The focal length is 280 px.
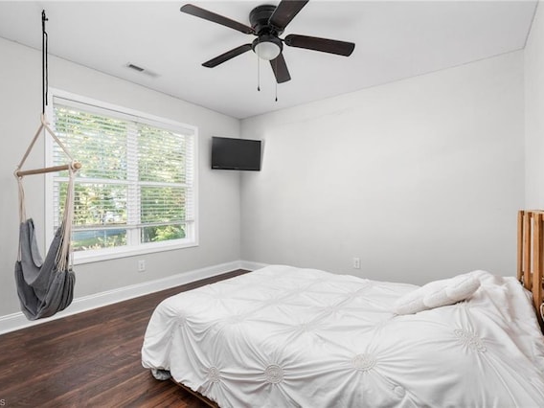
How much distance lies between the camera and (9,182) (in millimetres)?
2514

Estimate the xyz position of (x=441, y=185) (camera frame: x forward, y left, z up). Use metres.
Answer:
(3.12, -1.89, 0.21)

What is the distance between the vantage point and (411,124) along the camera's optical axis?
3.29 m

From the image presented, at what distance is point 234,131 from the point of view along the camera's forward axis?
4.85 m

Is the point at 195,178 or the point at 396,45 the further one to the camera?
the point at 195,178

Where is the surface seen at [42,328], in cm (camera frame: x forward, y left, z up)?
(255, 211, -115)

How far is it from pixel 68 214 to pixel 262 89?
8.63 ft

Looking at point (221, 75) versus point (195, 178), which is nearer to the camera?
point (221, 75)

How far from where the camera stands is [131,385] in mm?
1774

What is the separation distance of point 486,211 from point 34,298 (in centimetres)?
418

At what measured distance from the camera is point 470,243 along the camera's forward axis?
297 centimetres

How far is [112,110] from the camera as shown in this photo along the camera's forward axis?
325 cm

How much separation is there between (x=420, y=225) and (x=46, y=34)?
13.6 feet

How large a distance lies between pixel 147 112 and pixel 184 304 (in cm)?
274

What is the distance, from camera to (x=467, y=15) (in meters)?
2.22

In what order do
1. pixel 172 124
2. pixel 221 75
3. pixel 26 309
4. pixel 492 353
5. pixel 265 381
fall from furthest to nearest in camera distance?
1. pixel 172 124
2. pixel 221 75
3. pixel 26 309
4. pixel 265 381
5. pixel 492 353

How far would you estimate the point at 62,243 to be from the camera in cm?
206

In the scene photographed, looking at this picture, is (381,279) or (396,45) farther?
(381,279)

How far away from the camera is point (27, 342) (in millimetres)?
2316

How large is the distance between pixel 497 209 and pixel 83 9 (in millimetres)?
4115

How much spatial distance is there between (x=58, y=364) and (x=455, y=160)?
13.2ft

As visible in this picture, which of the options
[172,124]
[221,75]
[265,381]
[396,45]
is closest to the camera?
[265,381]

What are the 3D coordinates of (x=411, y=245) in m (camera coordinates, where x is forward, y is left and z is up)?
(3.30, -1.65, -0.49)
